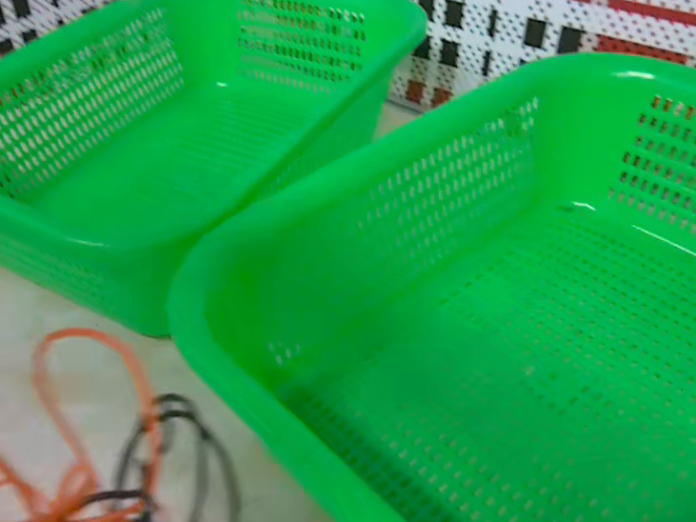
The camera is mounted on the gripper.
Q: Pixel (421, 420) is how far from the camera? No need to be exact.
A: around 0.36 metres
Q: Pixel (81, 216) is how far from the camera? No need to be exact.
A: around 0.50 metres
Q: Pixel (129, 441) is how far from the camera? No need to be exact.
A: around 0.34 metres
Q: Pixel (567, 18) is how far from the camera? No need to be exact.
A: around 0.59 metres
